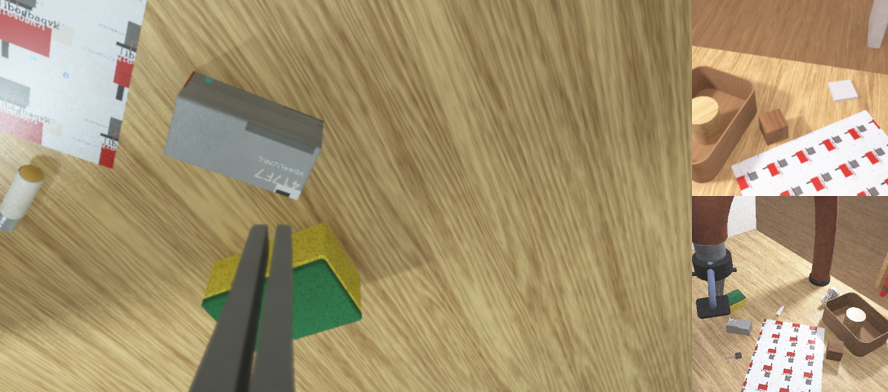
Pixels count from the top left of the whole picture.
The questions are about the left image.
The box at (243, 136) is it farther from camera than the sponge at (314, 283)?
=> No.
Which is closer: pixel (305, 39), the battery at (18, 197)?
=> Pixel (305, 39), I think.
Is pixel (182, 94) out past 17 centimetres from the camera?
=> Yes.
